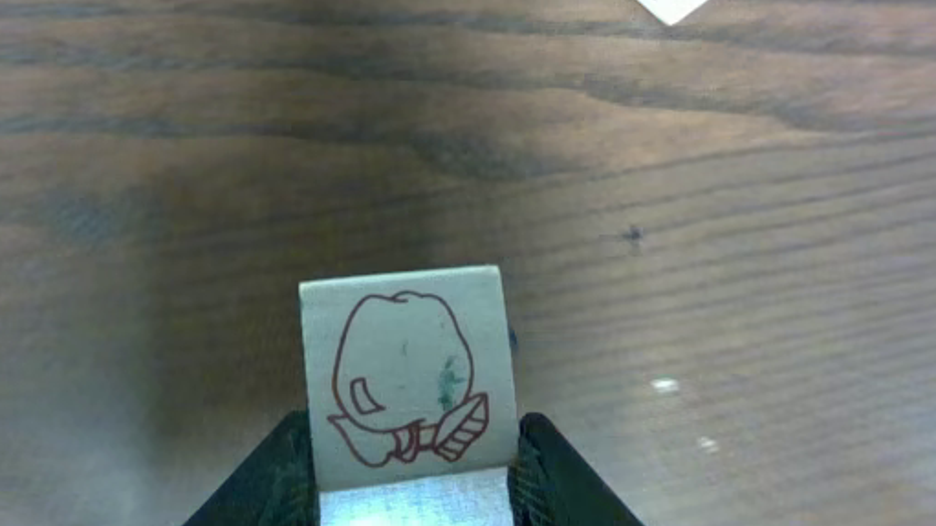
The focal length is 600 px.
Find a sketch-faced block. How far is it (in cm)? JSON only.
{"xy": [405, 334], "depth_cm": 8.5}
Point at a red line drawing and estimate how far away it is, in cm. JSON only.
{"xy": [414, 409], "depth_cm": 8.3}
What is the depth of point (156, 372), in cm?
12.2
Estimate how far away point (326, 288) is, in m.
0.085
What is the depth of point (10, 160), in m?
0.121
